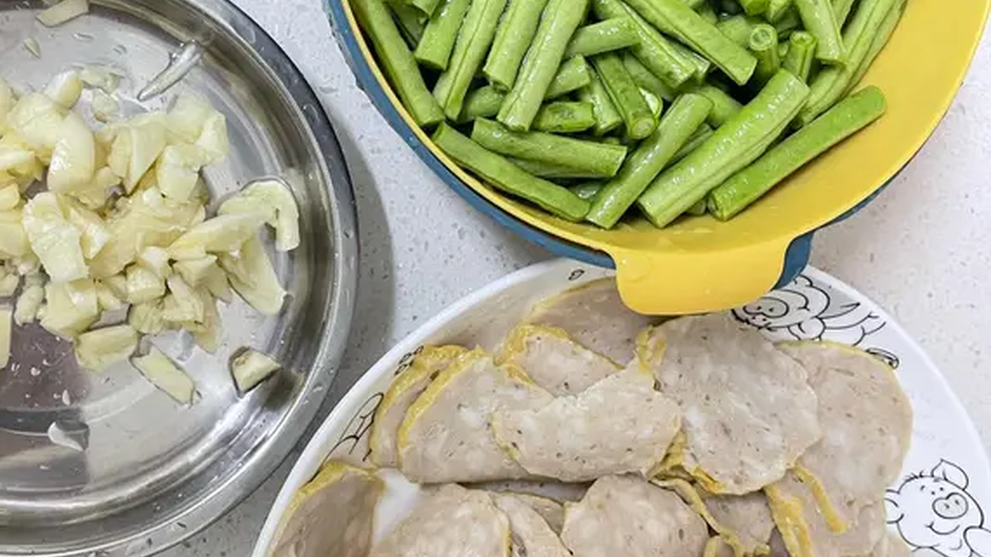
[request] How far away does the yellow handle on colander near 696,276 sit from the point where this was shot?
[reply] 44.1 centimeters
